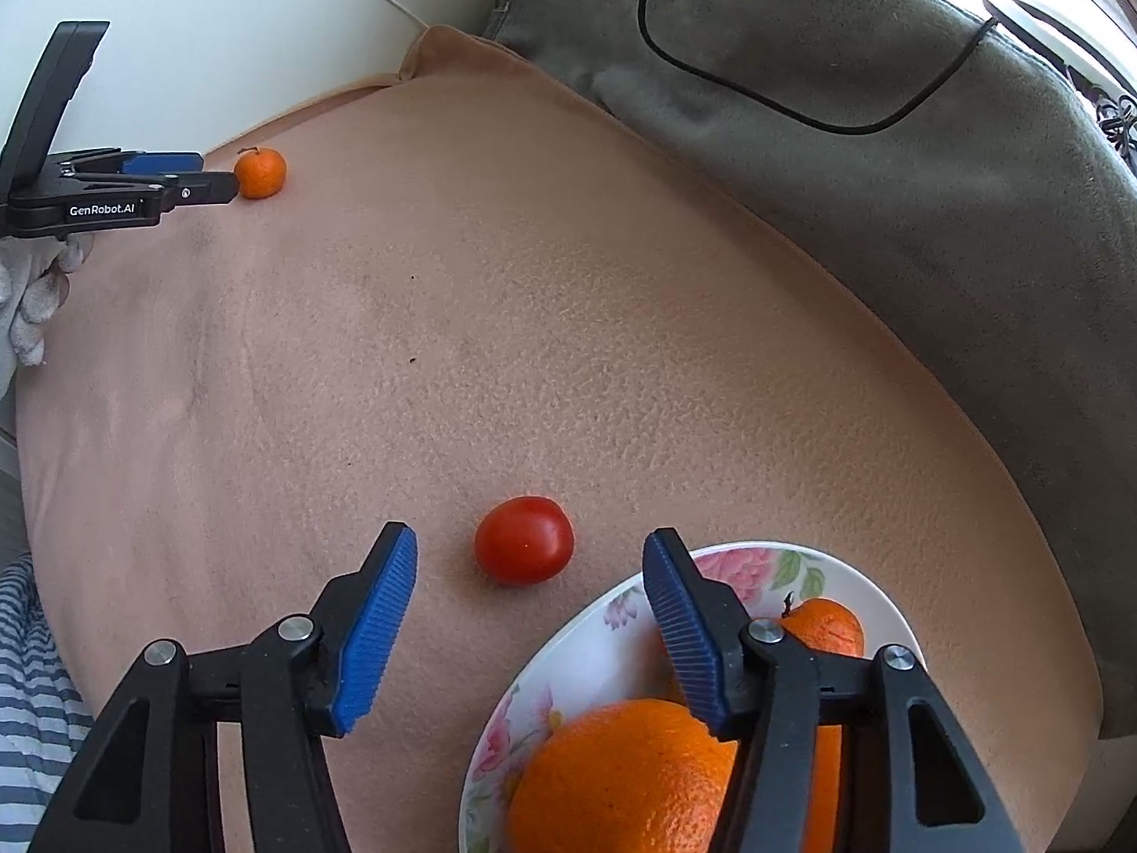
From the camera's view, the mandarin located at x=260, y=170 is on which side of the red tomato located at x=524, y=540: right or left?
left
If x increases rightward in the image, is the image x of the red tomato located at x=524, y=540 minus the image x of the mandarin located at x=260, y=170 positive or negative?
positive
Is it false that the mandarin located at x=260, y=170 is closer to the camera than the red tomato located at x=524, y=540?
yes
